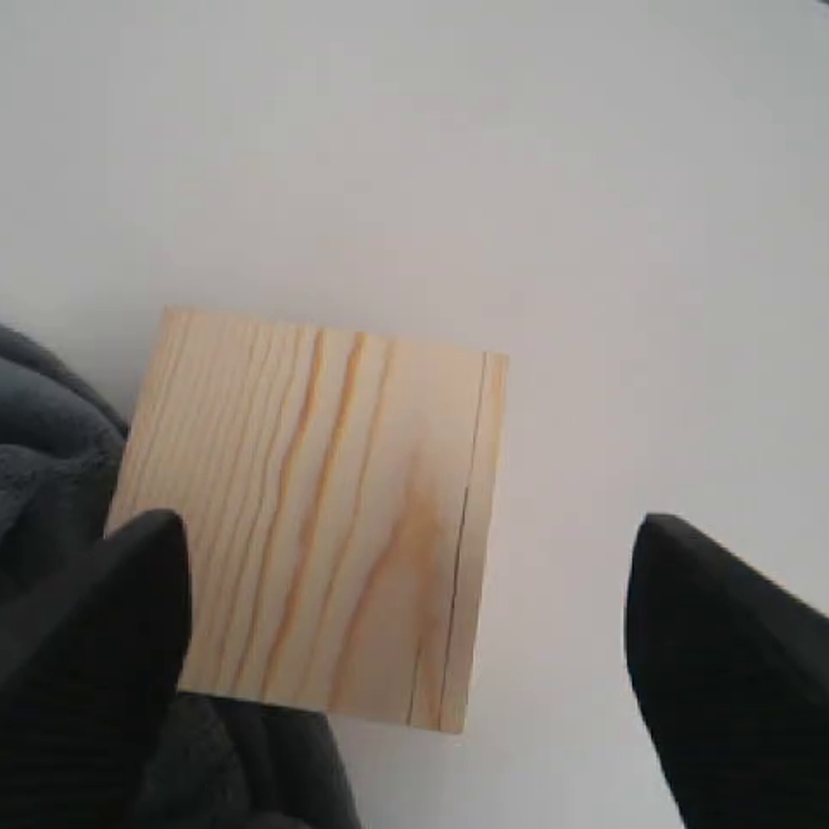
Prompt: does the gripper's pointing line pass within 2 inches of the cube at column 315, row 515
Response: Yep

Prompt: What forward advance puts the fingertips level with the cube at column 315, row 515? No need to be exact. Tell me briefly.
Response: Roughly 2 inches ahead of the tips.

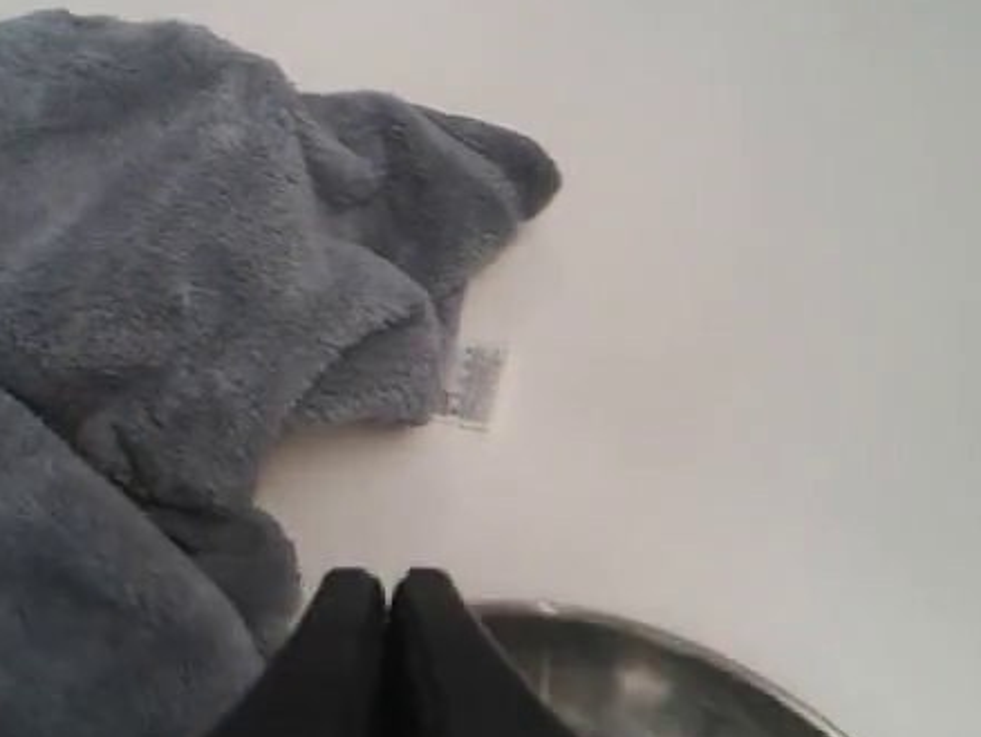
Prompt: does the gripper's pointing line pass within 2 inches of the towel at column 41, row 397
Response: Nope

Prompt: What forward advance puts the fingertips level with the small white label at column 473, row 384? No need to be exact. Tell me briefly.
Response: Roughly 9 inches ahead of the tips.

